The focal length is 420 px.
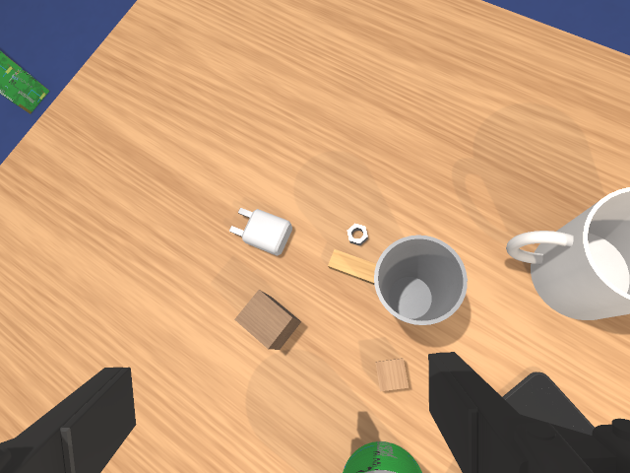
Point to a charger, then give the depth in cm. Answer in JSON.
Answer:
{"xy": [264, 231], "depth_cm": 43.2}

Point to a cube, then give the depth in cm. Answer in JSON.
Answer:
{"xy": [392, 374], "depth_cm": 37.4}

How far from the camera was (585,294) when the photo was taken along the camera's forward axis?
32.4 cm

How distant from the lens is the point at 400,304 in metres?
0.410

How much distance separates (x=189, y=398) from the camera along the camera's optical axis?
419mm

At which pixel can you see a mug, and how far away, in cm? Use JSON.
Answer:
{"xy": [574, 265], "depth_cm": 31.8}

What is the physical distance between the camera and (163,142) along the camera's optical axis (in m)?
0.507

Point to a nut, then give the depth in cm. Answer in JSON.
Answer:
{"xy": [354, 229], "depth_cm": 43.5}

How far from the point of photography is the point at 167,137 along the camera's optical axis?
508mm

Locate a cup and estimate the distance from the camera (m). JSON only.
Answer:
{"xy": [420, 280], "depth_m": 0.414}

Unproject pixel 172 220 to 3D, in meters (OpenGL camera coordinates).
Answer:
(-0.162, 0.018, -0.477)

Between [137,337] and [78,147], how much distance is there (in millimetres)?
256

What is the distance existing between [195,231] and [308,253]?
13.2 cm

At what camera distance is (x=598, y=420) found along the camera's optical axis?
1.193 ft

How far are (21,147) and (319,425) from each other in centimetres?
50.0

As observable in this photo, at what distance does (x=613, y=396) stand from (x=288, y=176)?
37.2 cm

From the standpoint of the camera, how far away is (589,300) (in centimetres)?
32.6

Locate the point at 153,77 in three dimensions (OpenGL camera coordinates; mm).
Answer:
(-207, 204, -537)

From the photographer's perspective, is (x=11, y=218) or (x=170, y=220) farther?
(x=11, y=218)

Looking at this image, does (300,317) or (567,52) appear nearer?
(300,317)

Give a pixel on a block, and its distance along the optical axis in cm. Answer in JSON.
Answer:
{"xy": [268, 320], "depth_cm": 38.2}

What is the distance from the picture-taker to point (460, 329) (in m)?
0.400

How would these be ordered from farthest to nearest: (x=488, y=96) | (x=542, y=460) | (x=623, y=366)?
(x=488, y=96), (x=623, y=366), (x=542, y=460)
